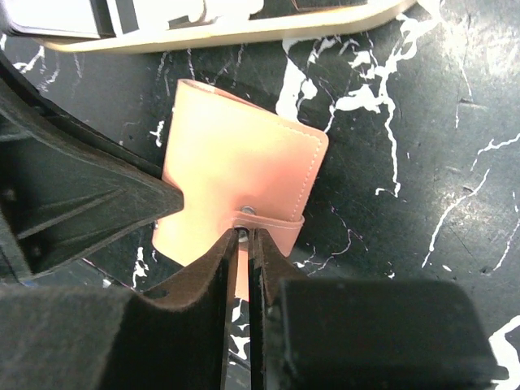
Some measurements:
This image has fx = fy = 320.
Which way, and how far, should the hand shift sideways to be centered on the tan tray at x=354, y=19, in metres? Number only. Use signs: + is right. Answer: +0.036
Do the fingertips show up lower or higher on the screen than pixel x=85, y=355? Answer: higher
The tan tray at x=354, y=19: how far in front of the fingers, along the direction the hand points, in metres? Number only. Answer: 0.018
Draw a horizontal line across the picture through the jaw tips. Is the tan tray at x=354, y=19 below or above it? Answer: above
